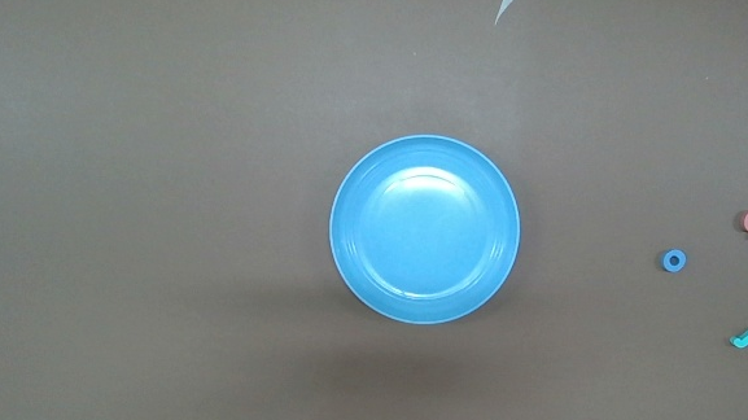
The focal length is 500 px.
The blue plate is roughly 197 mm across.
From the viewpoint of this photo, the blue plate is 540 mm away.
